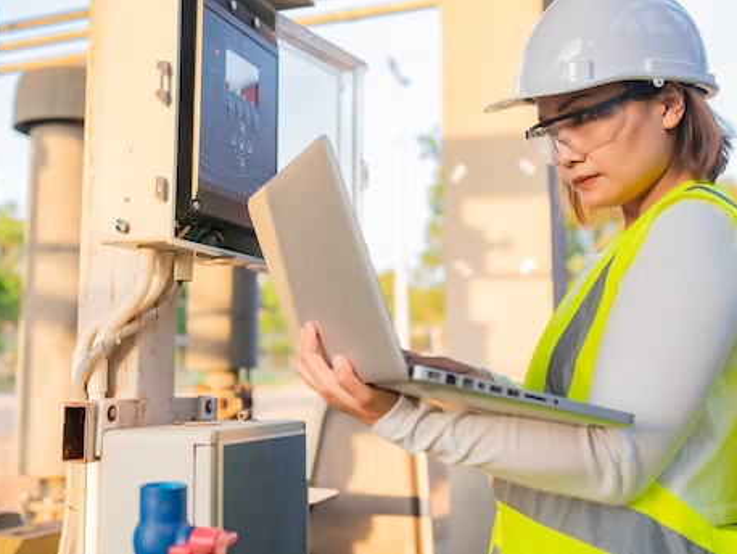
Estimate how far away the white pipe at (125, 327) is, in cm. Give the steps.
Opposite edges: (167, 251), (72, 395)
True size ≈ 33.3 cm
Size in pixels = √((167 - 72)² + (395 - 251)²) = 173 px
Focal length ≈ 860 px
Depth = focal length × true size / size in pixels = 860 × 33.3 / 173 = 165.5 cm
